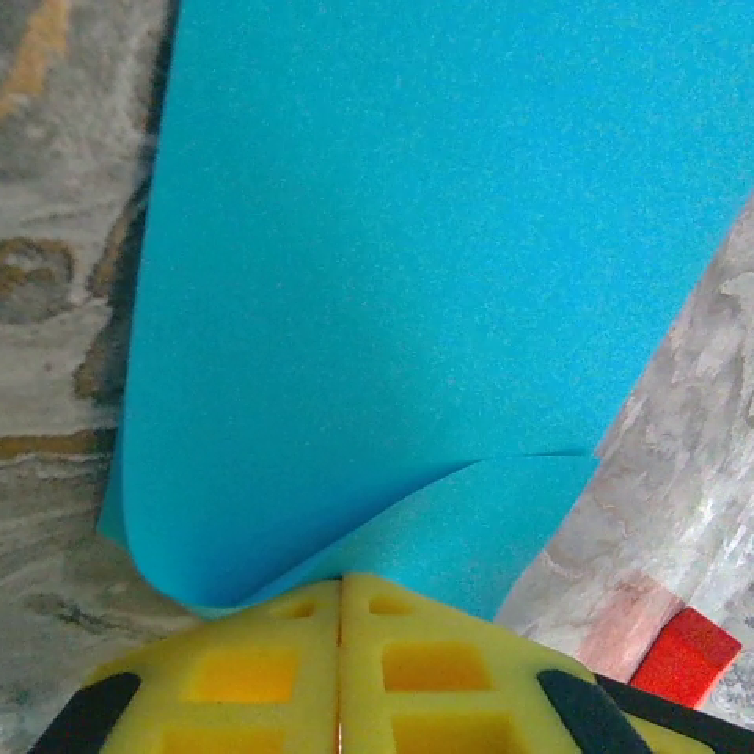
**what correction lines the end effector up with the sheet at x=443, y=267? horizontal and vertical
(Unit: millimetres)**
In the plane at right angles to the fingers, the tool must move to align with the sheet at x=443, y=267 by 12 mm to the right and 52 mm up.

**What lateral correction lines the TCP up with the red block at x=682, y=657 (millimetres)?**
The TCP must translate sideways to align with the red block at x=682, y=657, by 180 mm to the right.

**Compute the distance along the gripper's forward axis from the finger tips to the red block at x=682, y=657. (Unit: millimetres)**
Counting only the direction the gripper points, the red block at x=682, y=657 is ahead of the jaw tips by 153 mm.

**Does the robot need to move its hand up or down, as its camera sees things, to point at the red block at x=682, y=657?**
For the fingers to point right at the red block at x=682, y=657, the wrist-cam view says move down.

